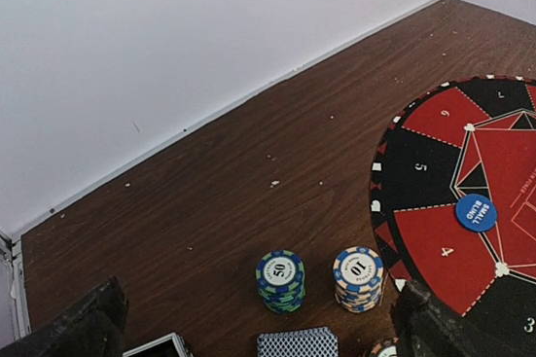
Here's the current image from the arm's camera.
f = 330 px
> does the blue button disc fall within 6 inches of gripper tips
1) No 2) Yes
1)
